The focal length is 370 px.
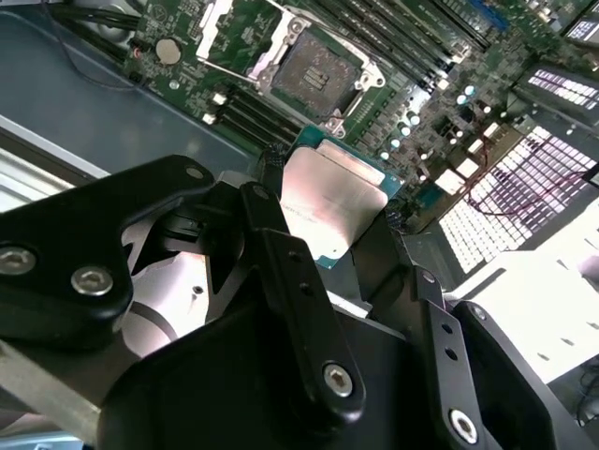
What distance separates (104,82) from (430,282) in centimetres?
30.7

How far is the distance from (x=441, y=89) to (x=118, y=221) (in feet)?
1.014

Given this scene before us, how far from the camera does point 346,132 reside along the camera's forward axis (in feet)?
1.117

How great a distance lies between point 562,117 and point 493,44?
84mm

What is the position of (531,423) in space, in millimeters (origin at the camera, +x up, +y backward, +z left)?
(-44, -81, -52)

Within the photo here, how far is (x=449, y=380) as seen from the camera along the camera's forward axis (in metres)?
0.075

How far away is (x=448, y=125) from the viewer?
33.1 cm

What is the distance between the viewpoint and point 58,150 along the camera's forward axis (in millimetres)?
199

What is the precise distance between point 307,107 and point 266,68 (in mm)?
48

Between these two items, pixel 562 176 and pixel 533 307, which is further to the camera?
pixel 533 307

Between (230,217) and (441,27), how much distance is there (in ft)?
0.903

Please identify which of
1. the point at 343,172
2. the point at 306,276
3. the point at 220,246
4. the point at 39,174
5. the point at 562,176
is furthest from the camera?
the point at 562,176

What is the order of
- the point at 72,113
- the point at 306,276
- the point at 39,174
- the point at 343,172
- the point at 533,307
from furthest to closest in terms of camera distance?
the point at 533,307 > the point at 72,113 > the point at 39,174 > the point at 343,172 > the point at 306,276

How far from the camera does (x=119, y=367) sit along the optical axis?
0.203 feet

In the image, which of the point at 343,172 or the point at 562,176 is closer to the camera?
the point at 343,172

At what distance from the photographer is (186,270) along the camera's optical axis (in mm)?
433

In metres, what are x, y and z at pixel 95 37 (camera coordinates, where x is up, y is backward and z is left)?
(0.163, -0.321, 0.177)

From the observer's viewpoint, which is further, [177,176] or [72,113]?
[72,113]

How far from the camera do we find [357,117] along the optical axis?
333mm

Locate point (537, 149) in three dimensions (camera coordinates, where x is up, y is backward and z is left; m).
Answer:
(0.056, -0.280, -0.183)

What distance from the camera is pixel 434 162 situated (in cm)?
35.0

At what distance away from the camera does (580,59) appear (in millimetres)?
241

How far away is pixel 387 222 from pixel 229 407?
10.0 centimetres
